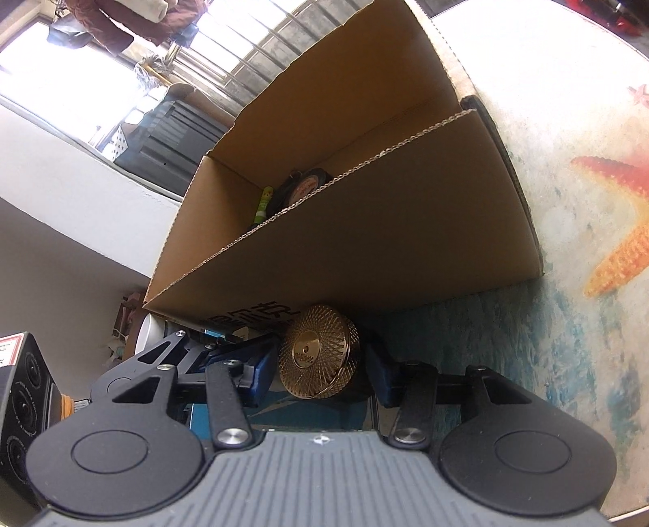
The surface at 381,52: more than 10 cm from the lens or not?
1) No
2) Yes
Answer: 2)
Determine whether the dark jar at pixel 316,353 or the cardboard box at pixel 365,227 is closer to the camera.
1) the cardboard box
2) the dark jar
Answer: 1)
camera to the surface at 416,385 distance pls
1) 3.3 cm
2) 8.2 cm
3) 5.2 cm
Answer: 2)
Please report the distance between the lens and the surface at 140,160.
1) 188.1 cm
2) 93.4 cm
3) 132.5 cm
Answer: 2)
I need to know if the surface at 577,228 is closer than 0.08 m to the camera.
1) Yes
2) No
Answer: 2)
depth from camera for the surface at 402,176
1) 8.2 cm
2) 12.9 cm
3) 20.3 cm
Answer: 1)
